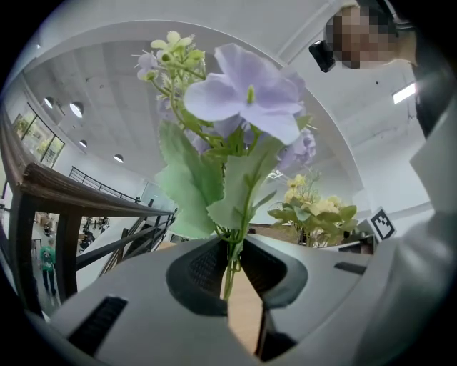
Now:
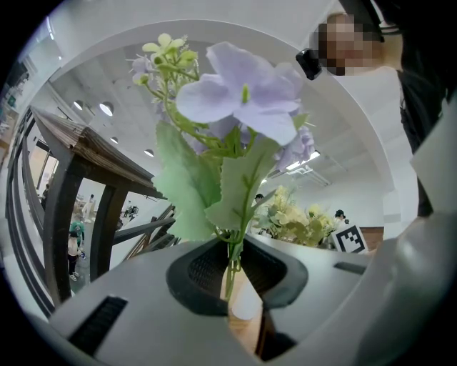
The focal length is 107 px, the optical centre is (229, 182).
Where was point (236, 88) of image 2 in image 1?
moved
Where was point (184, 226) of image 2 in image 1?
moved
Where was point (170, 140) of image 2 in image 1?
moved
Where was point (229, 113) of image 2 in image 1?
moved
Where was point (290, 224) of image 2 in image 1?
hidden
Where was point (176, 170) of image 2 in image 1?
moved
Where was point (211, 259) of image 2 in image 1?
on the gripper
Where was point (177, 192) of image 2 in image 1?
moved
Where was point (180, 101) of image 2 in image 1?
moved
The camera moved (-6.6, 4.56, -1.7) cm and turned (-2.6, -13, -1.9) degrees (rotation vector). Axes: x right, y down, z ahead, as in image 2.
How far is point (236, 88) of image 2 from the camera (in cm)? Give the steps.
Same point in image 1: it moved, so can't triangulate
Depth ≈ 5.5 cm
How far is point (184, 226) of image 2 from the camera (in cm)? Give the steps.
Same point in image 1: it moved, so can't triangulate
Depth ≈ 7.9 cm
